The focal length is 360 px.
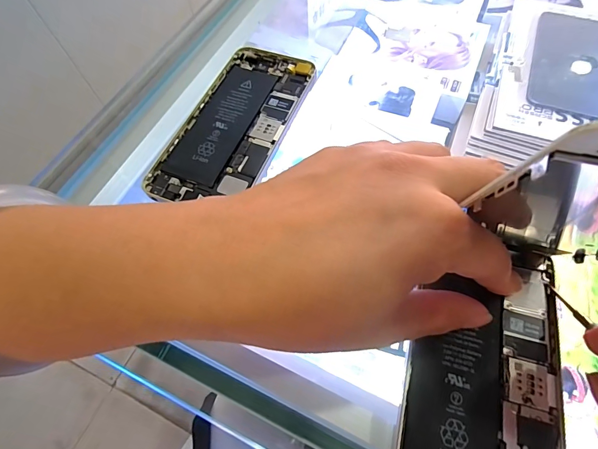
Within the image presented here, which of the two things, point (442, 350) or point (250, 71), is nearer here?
point (442, 350)

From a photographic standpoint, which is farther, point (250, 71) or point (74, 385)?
point (74, 385)

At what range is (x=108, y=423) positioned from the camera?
1.014m

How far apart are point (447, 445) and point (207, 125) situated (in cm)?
19.3

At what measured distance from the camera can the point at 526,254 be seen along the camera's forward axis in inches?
6.50

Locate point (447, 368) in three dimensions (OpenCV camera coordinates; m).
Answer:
(0.060, 0.058, 0.150)

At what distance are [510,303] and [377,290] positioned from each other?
9.0 centimetres

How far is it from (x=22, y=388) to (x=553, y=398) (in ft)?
4.122

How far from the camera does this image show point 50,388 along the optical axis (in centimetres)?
102.2

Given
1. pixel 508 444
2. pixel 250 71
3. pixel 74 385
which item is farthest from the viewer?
pixel 74 385

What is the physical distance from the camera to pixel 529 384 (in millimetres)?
146

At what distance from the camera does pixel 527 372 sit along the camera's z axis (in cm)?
14.8

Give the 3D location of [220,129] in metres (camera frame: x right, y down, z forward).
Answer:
(-0.046, -0.057, 0.212)

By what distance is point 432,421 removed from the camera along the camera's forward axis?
0.142 metres

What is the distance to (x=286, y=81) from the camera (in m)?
0.228

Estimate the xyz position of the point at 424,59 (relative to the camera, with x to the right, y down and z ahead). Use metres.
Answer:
(0.194, -0.256, 0.541)

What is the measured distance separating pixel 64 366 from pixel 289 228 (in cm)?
118.9

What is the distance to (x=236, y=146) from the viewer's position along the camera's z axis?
206 mm

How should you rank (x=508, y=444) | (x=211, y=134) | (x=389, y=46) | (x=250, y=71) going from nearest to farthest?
1. (x=508, y=444)
2. (x=211, y=134)
3. (x=250, y=71)
4. (x=389, y=46)

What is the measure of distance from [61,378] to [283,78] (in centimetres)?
114.1

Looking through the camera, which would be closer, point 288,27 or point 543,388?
point 543,388

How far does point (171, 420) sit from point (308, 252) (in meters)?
1.056

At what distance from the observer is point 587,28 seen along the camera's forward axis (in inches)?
19.03
